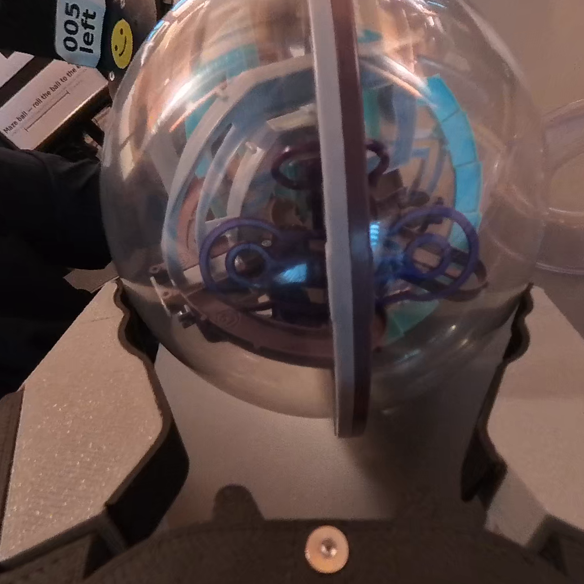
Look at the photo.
| deeper object, point (139, 83) vs point (63, 303) | point (63, 303) |
| depth reading for point (392, 455) | 6 inches |
| range to point (368, 300) | 3 inches |
| point (44, 281) depth estimate | 16 inches |
